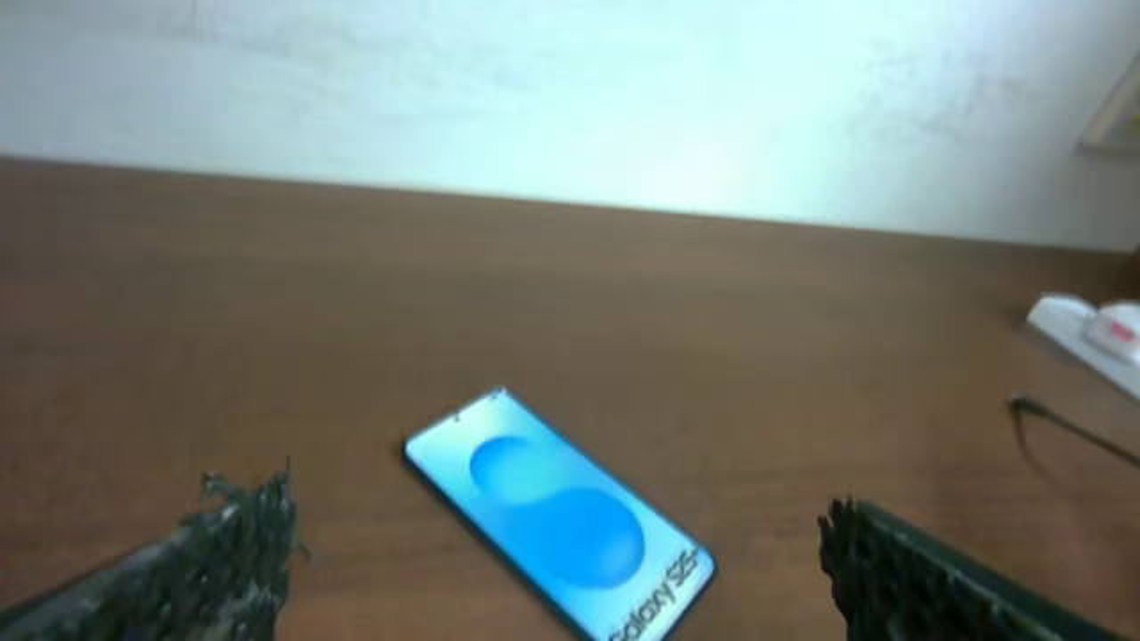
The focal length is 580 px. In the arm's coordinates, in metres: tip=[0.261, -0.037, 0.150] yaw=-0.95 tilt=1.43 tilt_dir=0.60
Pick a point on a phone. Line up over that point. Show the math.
Phone: pixel (561, 517)
Going straight down, the gripper lands: below the picture
Gap right in the picture ≈ 0.023 m
Gap up in the picture ≈ 0.123 m
Picture right, in the arm's axes = (cos(yaw), sin(yaw)) = (cos(-0.95), sin(-0.95)) = (0.582, -0.813)
Picture up, in the arm's axes = (-sin(yaw), cos(yaw)) = (0.813, 0.582)
Move = gap right × picture right + gap up × picture up = 0.023 × (0.582, -0.813) + 0.123 × (0.813, 0.582) = (0.113, 0.053) m
Target = tip + move = (0.261, -0.037) + (0.113, 0.053) = (0.374, 0.016) m
Distance to move = √(0.113² + 0.053²) = 0.125 m
Lined up already (within 0.02 m)? 0.125 ≥ 0.02, so no
